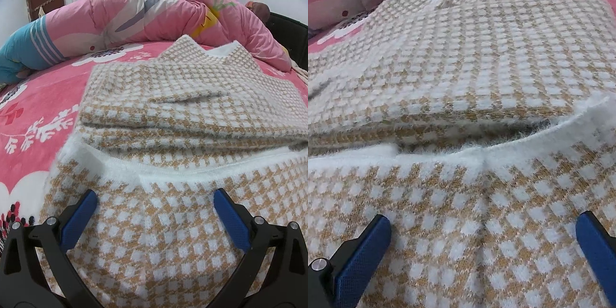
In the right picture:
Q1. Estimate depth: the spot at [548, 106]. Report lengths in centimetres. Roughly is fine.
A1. About 11 cm

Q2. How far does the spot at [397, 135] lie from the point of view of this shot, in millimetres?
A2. About 138 mm

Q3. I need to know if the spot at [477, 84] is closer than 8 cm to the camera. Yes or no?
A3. No

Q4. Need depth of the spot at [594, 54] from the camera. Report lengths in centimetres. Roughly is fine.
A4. About 13 cm

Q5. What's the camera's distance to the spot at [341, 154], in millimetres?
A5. About 140 mm

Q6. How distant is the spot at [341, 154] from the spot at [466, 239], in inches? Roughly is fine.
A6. About 4 in

